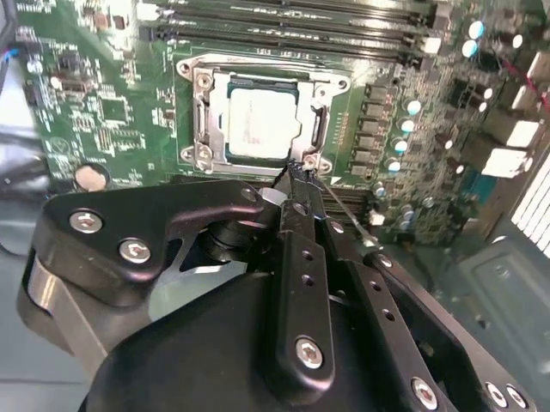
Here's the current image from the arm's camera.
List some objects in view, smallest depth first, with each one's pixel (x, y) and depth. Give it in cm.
1. black memory slot: [163, 33], 17.8 cm
2. cylindrical capacitor: [476, 29], 18.1 cm
3. cylindrical capacitor: [512, 40], 18.3 cm
4. cylindrical capacitor: [470, 48], 18.6 cm
5. black memory slot: [321, 28], 18.7 cm
6. cylindrical capacitor: [487, 61], 19.0 cm
7. cylindrical capacitor: [482, 91], 19.8 cm
8. cylindrical capacitor: [476, 102], 20.2 cm
9. cylindrical capacitor: [412, 106], 20.4 cm
10. green motherboard: [384, 99], 20.6 cm
11. cylindrical capacitor: [406, 125], 21.0 cm
12. cylindrical capacitor: [443, 140], 21.7 cm
13. cylindrical capacitor: [400, 145], 21.7 cm
14. cylindrical capacitor: [457, 167], 22.3 cm
15. cylindrical capacitor: [393, 165], 22.5 cm
16. cylindrical capacitor: [379, 189], 23.6 cm
17. cylindrical capacitor: [407, 212], 24.8 cm

